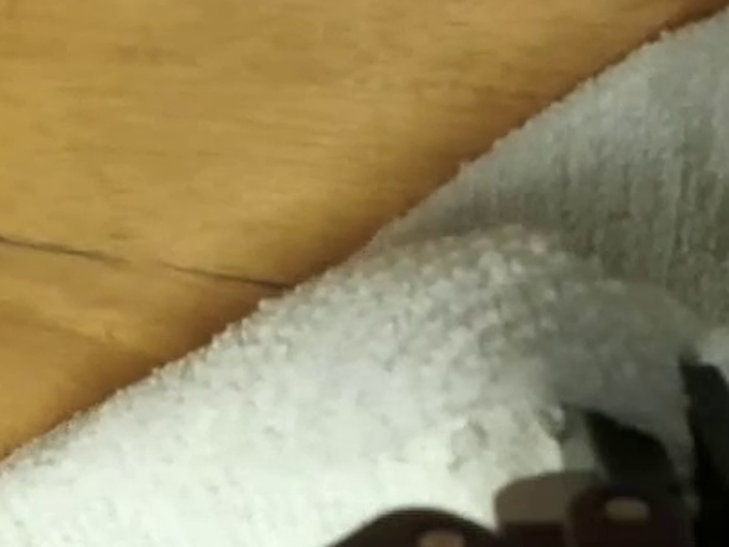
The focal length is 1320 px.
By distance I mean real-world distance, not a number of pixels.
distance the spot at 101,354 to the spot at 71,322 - 1 centimeter
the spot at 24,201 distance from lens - 26 centimeters
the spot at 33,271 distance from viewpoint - 27 centimeters
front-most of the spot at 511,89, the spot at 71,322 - The spot at 511,89
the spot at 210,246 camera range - 25 centimeters
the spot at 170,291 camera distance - 26 centimeters
